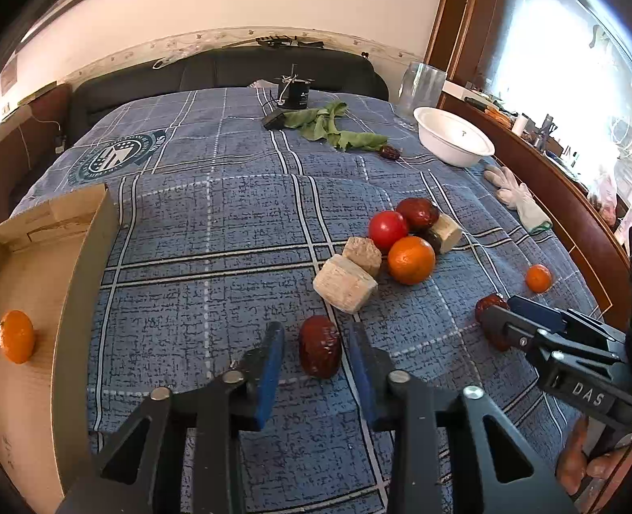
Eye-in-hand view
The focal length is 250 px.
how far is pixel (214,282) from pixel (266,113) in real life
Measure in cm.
33.1 centimetres
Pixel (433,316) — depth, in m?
0.150 metres
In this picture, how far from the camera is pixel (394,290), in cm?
15.9 centimetres
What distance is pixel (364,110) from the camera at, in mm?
446 millimetres
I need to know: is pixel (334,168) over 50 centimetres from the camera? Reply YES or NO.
NO
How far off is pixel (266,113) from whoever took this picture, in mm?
354 millimetres
